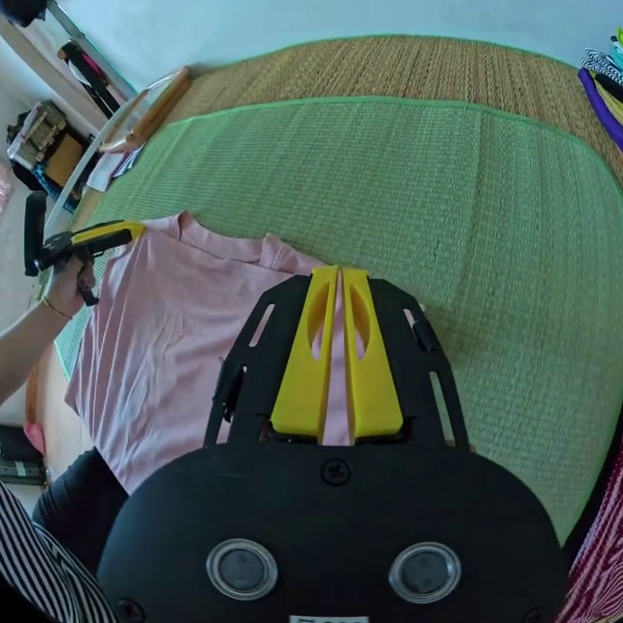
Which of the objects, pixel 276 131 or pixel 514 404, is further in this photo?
pixel 276 131

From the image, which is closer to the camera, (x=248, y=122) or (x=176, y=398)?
(x=176, y=398)

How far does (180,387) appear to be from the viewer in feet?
1.38

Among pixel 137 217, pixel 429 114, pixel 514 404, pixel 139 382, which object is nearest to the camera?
pixel 514 404

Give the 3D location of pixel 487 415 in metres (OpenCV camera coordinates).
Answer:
(0.207, 0.134, 0.249)

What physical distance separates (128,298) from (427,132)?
0.76 metres

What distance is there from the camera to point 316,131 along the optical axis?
0.45 m

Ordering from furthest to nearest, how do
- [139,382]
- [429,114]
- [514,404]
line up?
[139,382], [429,114], [514,404]

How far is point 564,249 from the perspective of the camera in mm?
234

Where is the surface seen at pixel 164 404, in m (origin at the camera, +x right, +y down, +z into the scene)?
(-0.277, 0.180, 0.426)

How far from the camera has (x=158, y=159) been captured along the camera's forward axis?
0.71 meters

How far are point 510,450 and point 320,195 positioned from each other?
479mm

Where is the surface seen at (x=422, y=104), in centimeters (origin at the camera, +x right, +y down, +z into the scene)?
(21.4, -41.0, 36.5)

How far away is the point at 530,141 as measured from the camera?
0.876 feet

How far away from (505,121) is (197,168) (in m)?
0.73

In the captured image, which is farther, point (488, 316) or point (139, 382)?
point (139, 382)

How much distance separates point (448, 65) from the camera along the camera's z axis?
1.171 feet

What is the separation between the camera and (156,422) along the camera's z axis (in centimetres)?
42.3

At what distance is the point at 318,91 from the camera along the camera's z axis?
0.48 metres

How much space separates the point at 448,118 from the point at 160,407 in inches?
30.21

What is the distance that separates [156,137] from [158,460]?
1099 millimetres

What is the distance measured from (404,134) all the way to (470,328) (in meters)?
0.36

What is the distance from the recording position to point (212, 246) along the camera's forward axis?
1.573 feet
